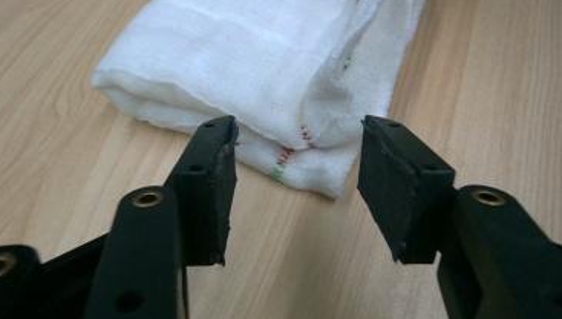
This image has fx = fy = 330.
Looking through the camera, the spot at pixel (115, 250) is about 0.06 m away.
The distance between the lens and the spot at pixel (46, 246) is 0.15 m.
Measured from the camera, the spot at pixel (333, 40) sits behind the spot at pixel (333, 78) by 0.03 m.
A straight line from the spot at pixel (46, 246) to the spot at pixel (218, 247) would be 0.11 m long.
